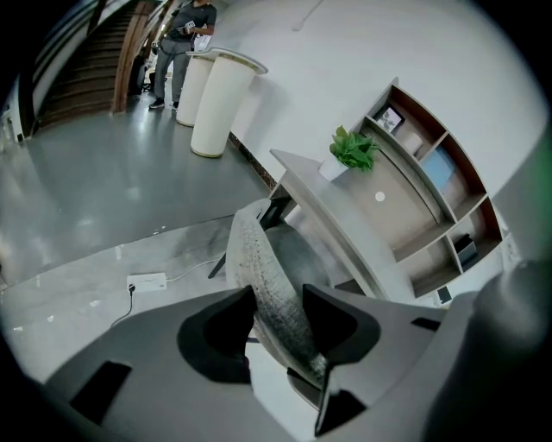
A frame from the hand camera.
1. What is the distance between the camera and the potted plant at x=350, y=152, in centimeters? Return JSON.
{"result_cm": 43.7}
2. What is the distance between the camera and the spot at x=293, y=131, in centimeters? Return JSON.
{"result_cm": 80.6}
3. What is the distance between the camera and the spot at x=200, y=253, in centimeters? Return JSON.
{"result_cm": 70.0}
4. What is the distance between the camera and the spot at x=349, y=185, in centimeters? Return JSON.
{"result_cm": 66.3}
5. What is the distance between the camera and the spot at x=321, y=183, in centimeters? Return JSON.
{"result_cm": 46.6}
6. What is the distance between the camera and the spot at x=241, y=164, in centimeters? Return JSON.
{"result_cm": 109.0}
